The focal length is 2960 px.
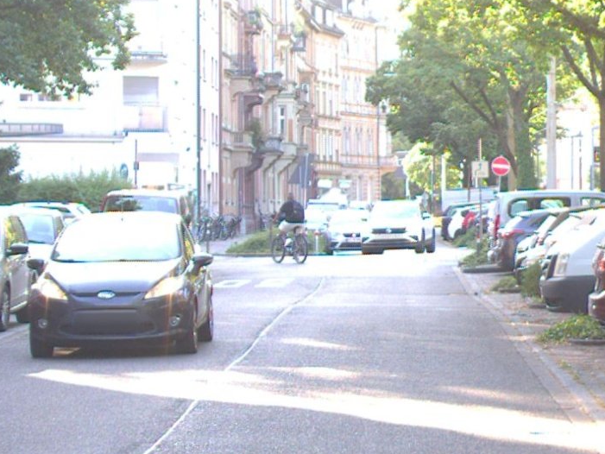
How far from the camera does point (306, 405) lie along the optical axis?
74.0 ft

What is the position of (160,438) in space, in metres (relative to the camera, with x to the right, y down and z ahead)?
(-0.92, 1.37, 19.31)

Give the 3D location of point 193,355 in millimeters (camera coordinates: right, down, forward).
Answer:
(-1079, 1269, 29528)

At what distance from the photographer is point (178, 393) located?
2395cm

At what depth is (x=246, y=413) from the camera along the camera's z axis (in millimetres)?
21600

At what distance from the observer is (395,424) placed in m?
21.0

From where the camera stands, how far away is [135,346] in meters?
31.5

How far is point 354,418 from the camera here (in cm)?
2125

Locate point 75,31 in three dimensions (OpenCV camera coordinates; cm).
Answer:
(-438, -374, 5734)

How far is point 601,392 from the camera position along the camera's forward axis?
80.9 feet

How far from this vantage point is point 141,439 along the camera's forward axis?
19316 millimetres

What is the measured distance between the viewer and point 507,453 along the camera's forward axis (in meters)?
18.6
